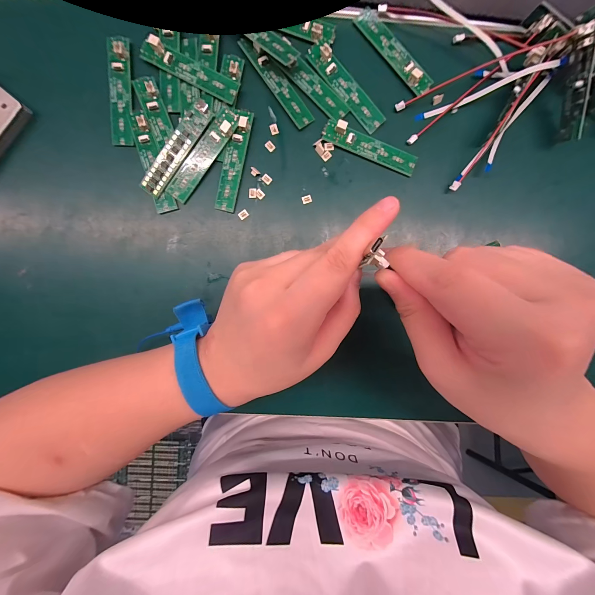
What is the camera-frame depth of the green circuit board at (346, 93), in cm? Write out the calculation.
Opposite edges: (312, 45), (379, 127)
True span parallel to the image plane ≈ 8.8 cm
Apparent span = sqrt((379 - 312)^2 + (127 - 45)^2) = 106 px
Focal length ≈ 250 px
Depth = focal length * true span / apparent span = 250 * 8.8 / 106 = 20.8 cm
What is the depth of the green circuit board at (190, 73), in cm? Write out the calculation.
Opposite edges: (142, 43), (236, 97)
True span parallel to the image plane ≈ 8.8 cm
Apparent span = sqrt((236 - 142)^2 + (97 - 43)^2) = 108 px
Depth = focal length * true span / apparent span = 250 * 8.8 / 108 = 20.4 cm
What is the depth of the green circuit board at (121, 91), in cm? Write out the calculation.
Opposite edges: (118, 36), (123, 146)
True span parallel to the image plane ≈ 8.9 cm
Apparent span = sqrt((123 - 118)^2 + (146 - 36)^2) = 110 px
Depth = focal length * true span / apparent span = 250 * 8.9 / 110 = 20.2 cm
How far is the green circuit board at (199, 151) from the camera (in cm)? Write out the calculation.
Opposite edges: (234, 112), (173, 198)
True span parallel to the image plane ≈ 8.7 cm
Apparent span = sqrt((234 - 173)^2 + (198 - 112)^2) = 105 px
Depth = focal length * true span / apparent span = 250 * 8.7 / 105 = 20.7 cm
